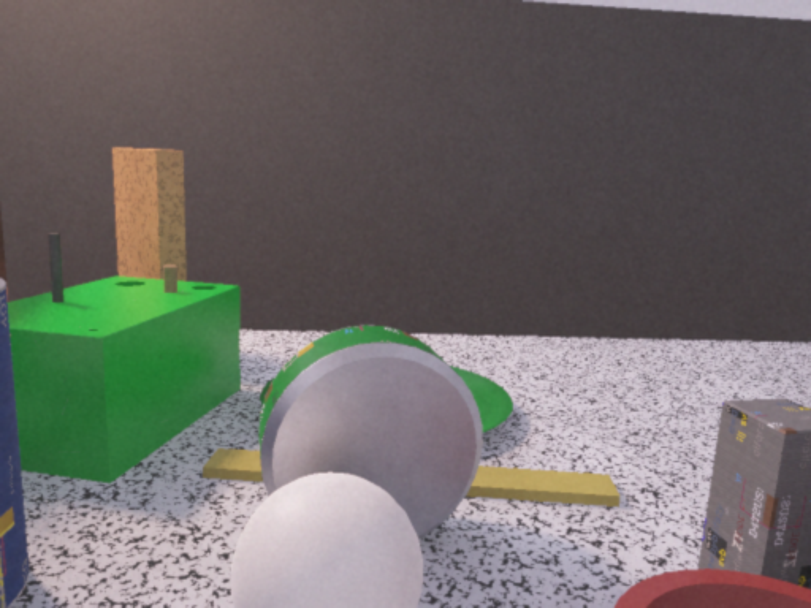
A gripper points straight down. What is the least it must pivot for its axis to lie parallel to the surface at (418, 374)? 0 deg
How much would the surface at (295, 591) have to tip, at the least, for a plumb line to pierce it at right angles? 65 deg
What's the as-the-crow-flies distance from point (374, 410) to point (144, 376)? 143 millimeters
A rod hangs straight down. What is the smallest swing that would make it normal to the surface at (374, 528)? 38 deg
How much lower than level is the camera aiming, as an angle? 12 deg
